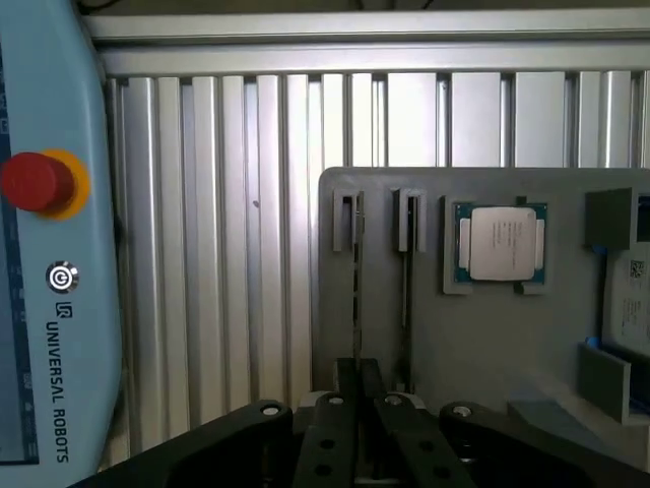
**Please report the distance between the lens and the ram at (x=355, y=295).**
About 24.6 centimetres.

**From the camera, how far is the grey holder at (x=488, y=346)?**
About 24.7 centimetres.

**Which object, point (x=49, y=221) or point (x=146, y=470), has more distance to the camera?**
Point (x=49, y=221).

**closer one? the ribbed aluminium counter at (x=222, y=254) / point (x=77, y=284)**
Point (x=77, y=284).

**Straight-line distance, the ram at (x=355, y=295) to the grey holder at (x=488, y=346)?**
About 8.8 centimetres.

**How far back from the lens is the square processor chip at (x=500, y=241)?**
About 23.0 centimetres.

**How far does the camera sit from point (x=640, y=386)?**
About 21.2 centimetres.

